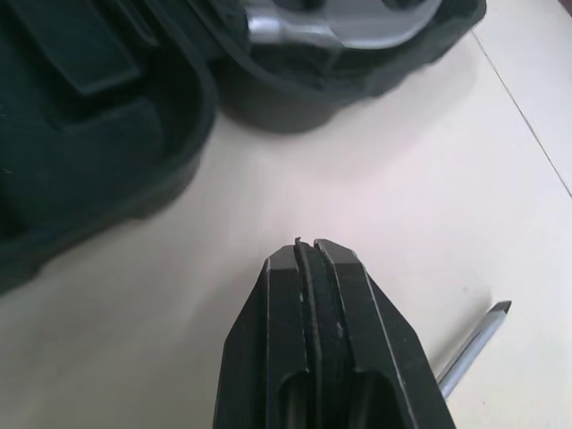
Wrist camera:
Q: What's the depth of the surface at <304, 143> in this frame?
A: ~13.4 cm.
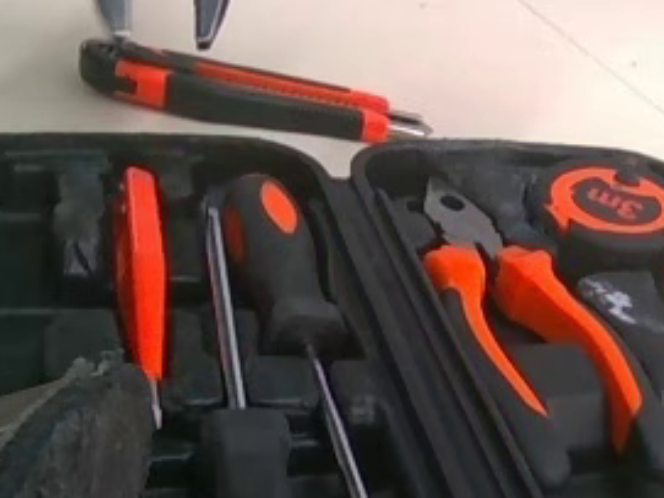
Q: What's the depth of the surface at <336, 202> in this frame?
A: ~31.4 cm.
